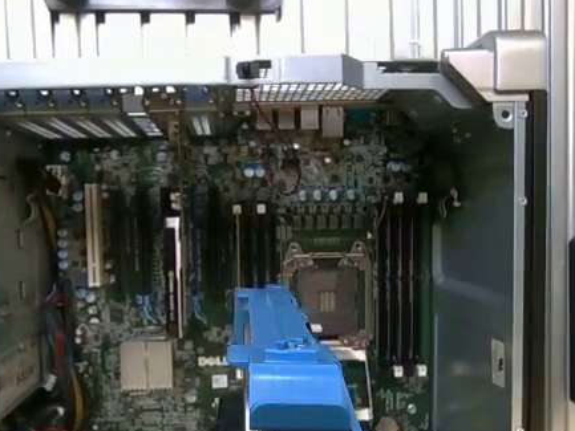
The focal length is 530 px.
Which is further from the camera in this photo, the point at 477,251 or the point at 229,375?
the point at 229,375

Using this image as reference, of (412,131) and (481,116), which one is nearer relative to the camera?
(481,116)

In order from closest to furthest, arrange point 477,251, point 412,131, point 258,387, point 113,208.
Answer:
point 258,387 < point 477,251 < point 113,208 < point 412,131

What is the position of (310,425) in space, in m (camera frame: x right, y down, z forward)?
(0.004, 0.041, 0.101)

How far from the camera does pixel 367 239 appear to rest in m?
0.46

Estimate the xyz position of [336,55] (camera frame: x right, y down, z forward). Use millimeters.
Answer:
(27, -89, 305)

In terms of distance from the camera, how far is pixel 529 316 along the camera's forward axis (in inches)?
12.86

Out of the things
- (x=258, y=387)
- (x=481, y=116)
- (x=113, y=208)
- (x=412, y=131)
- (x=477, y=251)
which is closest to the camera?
(x=258, y=387)

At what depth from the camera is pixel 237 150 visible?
44.7 cm

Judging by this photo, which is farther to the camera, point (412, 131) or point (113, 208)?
point (412, 131)

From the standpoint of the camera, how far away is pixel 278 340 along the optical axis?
0.15m

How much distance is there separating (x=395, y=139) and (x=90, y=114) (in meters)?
0.25

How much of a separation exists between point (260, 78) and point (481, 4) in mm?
289

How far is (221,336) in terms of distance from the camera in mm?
446

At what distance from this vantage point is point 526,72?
1.056 ft

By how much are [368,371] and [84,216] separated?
277 mm

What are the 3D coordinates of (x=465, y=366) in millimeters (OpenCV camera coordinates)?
(136, 117, 409)

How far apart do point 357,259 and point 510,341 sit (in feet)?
0.51

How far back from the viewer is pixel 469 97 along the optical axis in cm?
33.1

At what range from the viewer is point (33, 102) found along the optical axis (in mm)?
320

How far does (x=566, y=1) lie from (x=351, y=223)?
0.28 meters

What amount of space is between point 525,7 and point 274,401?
504mm

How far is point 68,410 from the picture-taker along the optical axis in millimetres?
366
